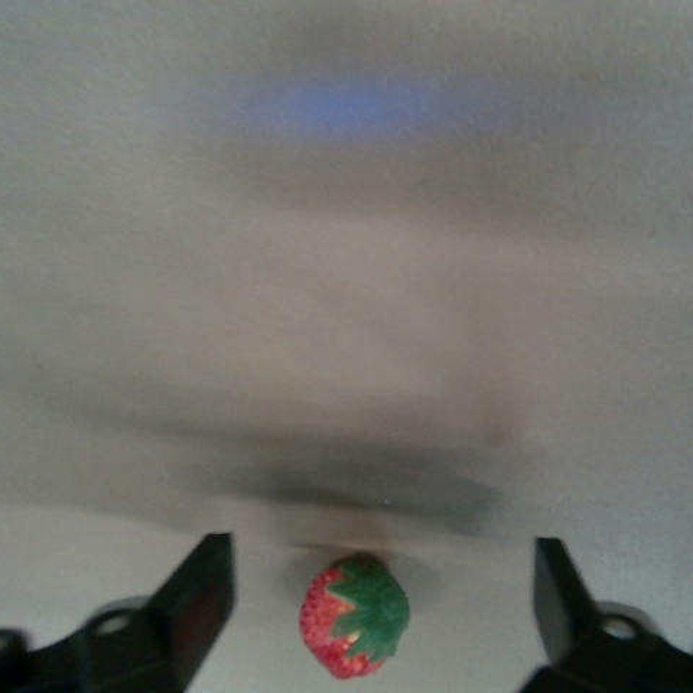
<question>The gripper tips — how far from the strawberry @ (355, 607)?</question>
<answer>18 millimeters</answer>
